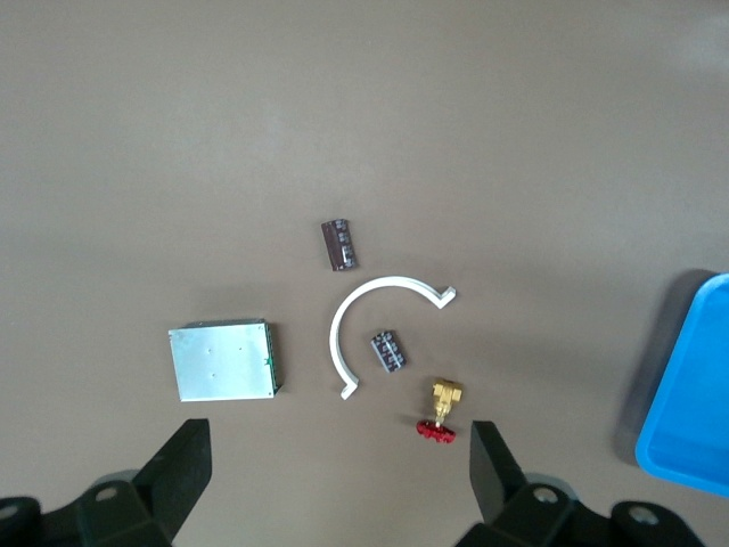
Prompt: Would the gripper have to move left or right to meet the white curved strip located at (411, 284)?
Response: right

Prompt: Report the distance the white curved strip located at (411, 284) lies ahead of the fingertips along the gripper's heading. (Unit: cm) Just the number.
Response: 38.5

